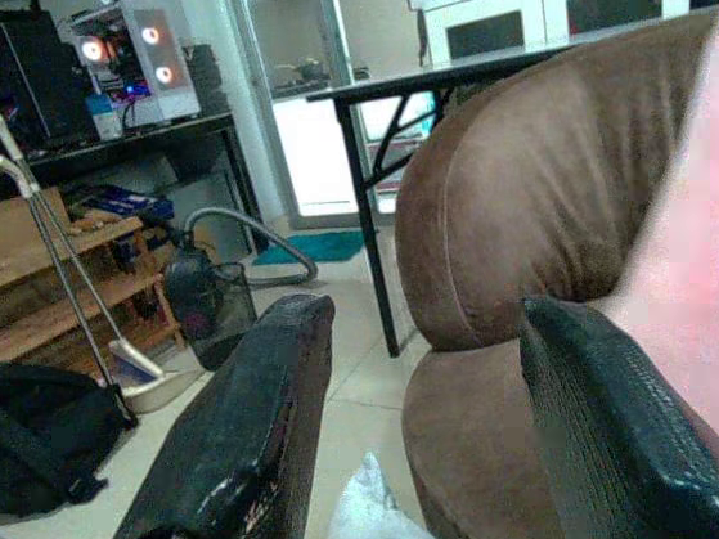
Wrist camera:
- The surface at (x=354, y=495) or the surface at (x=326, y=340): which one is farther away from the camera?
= surface at (x=354, y=495)
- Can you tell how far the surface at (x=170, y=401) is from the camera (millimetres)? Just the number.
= 1393
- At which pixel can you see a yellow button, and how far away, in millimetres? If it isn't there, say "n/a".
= n/a
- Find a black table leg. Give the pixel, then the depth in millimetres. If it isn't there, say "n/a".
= (x=369, y=238), 1257 millimetres
